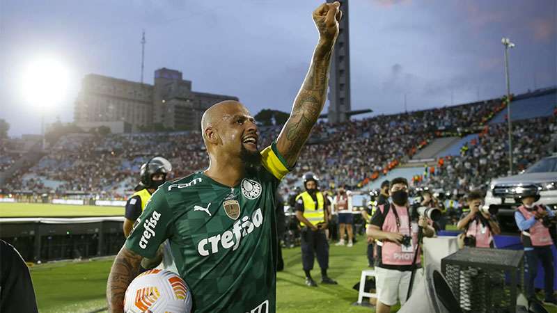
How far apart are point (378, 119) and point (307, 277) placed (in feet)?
136

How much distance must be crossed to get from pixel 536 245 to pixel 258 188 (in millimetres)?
6112

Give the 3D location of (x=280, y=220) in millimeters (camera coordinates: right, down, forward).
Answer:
(34, 1241, 7836)

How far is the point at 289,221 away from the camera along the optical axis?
45.1 feet

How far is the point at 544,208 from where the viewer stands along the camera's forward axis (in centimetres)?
636

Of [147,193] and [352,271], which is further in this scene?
[352,271]

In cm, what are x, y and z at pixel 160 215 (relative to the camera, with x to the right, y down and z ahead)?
(-49, 25, 168)

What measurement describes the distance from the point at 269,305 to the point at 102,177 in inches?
2071

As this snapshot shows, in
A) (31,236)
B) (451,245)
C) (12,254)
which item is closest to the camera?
(12,254)

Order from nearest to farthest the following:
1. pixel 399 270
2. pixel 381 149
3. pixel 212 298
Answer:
pixel 212 298, pixel 399 270, pixel 381 149

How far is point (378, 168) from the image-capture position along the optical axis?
3425 cm

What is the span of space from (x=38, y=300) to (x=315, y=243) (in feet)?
15.5

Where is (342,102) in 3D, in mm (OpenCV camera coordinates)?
(8815, -7466, 56281)

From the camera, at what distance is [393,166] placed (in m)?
34.2

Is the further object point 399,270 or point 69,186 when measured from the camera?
point 69,186

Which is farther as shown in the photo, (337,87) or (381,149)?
(337,87)

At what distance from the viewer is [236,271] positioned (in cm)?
166

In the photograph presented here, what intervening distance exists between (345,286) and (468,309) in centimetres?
315

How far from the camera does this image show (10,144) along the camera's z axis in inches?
2544

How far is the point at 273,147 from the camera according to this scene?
75.1 inches

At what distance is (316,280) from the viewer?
799cm

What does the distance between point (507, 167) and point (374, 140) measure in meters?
16.7

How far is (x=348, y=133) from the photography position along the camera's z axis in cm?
4616
